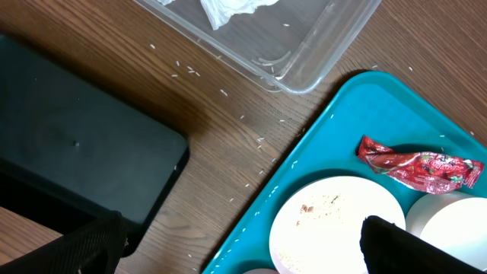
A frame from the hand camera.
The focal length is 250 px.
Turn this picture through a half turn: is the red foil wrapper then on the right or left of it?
Left
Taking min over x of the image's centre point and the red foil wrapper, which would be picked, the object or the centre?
The centre
